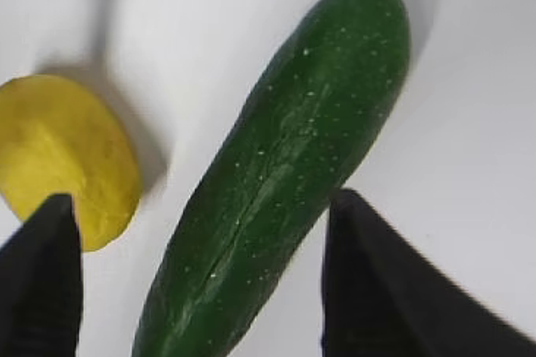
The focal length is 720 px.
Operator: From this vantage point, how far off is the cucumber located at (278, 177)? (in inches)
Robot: Roughly 9.1 in from the viewpoint.
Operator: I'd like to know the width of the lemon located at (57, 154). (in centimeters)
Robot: It's about 4.9 cm across.
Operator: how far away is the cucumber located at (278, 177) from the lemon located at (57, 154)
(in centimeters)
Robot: approx 7.4 cm
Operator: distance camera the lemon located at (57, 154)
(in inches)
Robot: It's 9.5 in away.
